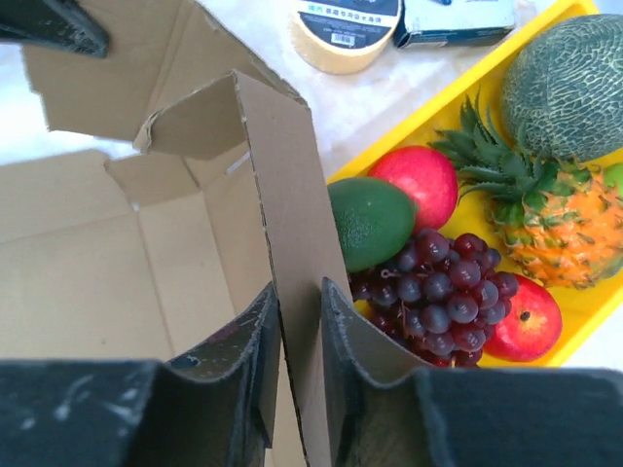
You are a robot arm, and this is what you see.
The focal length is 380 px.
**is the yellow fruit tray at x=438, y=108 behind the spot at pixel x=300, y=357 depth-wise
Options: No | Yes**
Yes

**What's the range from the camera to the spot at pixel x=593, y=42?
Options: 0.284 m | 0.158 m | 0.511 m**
0.284 m

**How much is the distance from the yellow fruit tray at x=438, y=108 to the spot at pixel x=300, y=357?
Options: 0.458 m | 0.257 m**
0.257 m

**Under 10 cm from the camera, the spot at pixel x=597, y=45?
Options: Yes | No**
No

